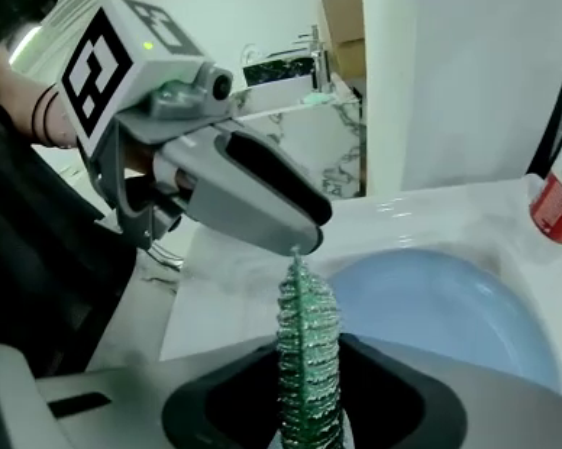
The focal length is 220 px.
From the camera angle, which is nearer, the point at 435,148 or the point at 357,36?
the point at 435,148

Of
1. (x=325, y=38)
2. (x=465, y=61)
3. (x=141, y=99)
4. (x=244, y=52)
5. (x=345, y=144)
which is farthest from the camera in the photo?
(x=244, y=52)

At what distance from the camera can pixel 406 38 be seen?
0.535ft

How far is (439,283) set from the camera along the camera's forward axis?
172 millimetres

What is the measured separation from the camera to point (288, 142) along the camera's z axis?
552mm

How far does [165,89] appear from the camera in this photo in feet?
0.352

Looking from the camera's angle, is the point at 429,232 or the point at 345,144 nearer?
the point at 429,232

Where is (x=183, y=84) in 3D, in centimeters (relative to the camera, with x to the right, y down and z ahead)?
(-6.2, -8.4, 11.7)

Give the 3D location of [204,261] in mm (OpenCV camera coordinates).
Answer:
(-86, 41, 243)

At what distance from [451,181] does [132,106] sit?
36.9 centimetres

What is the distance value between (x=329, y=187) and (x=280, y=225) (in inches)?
22.34

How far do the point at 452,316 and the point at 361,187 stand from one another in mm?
538

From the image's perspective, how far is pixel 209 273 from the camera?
23.4 cm

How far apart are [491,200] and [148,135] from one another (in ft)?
1.093

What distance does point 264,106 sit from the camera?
2.752ft

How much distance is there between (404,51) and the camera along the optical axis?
17.5 cm

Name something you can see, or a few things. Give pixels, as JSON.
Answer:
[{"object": "green scrubber", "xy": [309, 393]}]

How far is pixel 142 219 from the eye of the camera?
14.1 centimetres
